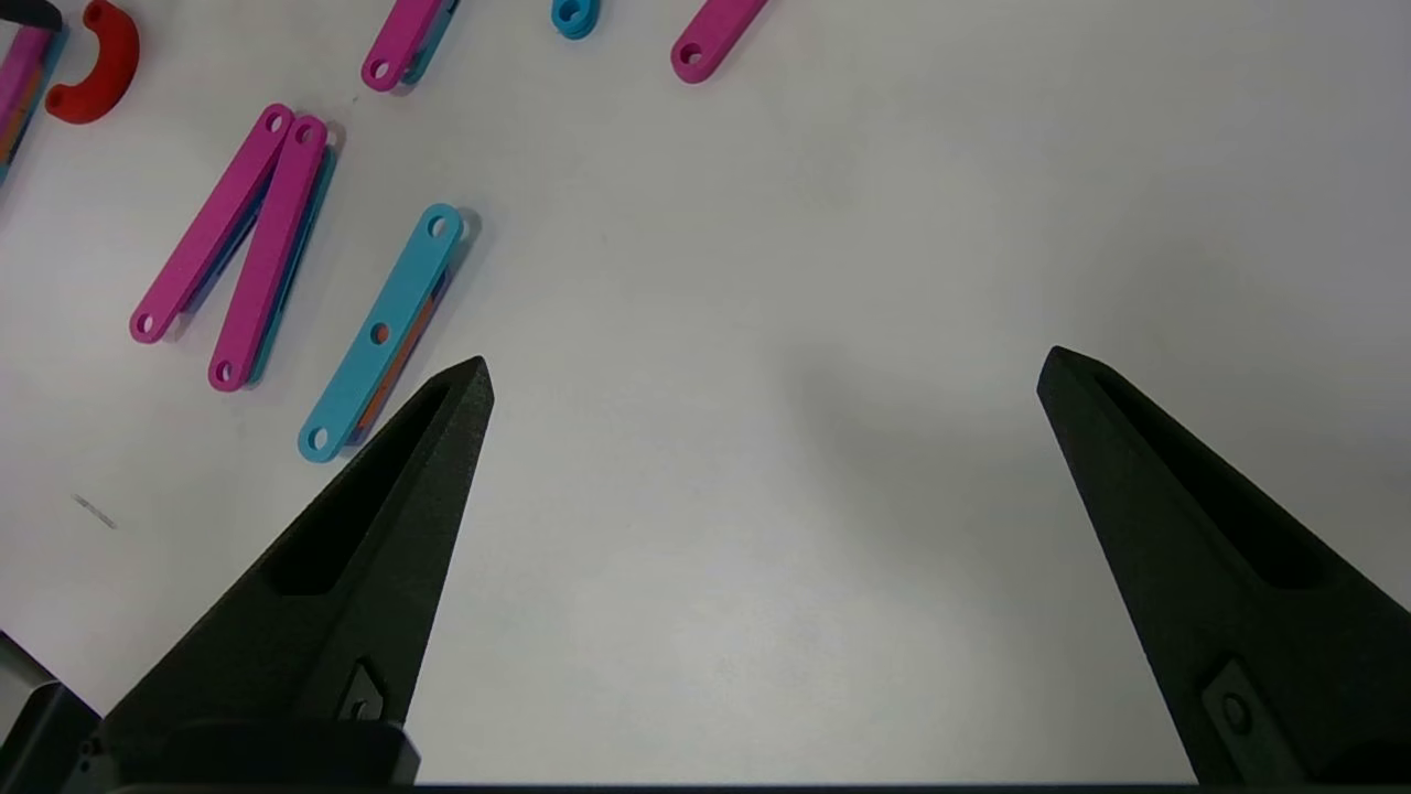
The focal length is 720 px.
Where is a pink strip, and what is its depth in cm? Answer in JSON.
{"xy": [247, 172], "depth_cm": 32.6}
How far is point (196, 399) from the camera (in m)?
0.331
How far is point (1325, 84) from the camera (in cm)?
22.4
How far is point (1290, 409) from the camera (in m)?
0.213
